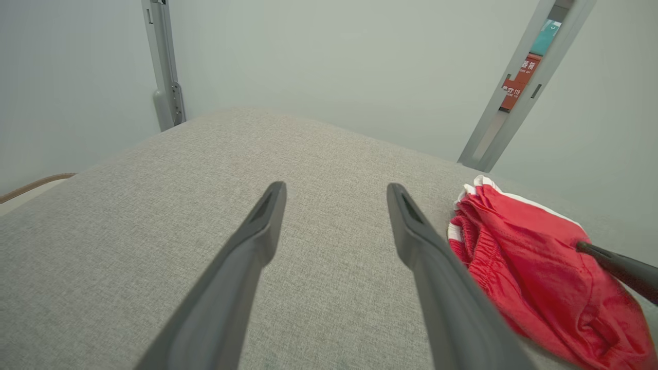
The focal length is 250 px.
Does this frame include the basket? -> No
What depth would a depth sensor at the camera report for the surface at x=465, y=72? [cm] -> 61.2cm
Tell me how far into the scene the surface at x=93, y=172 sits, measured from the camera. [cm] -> 28.9cm
